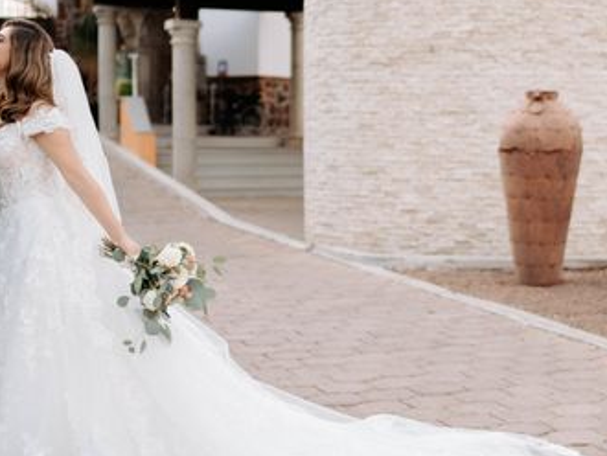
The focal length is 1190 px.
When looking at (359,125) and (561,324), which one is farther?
(359,125)

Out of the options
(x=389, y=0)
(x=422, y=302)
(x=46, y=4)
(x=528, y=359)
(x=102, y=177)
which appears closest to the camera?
(x=102, y=177)

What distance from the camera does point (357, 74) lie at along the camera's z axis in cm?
1105

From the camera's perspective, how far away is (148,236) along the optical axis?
12869mm

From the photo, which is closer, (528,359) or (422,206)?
(528,359)

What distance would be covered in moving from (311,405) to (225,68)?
71.3 ft

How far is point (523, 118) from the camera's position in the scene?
31.3 feet

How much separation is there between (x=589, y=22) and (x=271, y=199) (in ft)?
26.9

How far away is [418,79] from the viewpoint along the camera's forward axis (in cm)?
1083

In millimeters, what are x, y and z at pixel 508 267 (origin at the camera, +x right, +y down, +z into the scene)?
(1874, 363, 10790)

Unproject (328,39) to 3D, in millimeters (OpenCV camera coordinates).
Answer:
(234, -1781, 11221)

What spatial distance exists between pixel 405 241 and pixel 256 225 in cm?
337

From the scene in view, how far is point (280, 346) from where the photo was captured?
277 inches

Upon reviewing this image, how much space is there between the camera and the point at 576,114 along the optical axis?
10.9 metres

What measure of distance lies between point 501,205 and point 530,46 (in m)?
1.48

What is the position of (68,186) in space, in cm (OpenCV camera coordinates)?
(-82, -15, 424)

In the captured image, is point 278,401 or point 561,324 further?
point 561,324

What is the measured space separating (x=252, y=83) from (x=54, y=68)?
21533mm

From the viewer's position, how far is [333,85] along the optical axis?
11.2 m

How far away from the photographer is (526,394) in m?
5.82

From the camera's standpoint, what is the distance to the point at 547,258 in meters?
9.68

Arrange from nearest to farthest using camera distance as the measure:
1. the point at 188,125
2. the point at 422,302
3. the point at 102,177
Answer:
1. the point at 102,177
2. the point at 422,302
3. the point at 188,125

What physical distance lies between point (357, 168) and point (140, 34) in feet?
52.8
